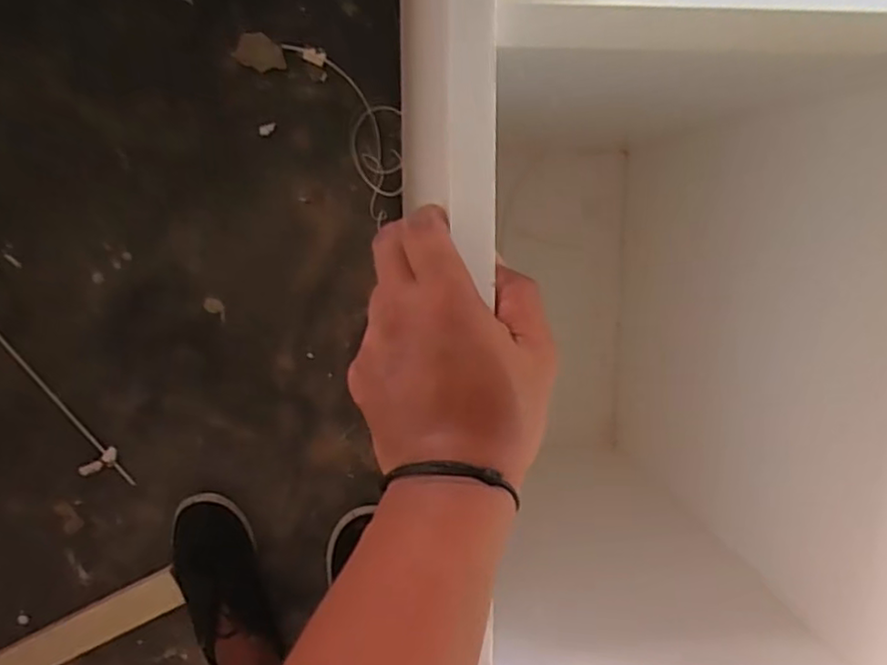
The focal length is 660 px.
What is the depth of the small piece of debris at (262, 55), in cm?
80.5
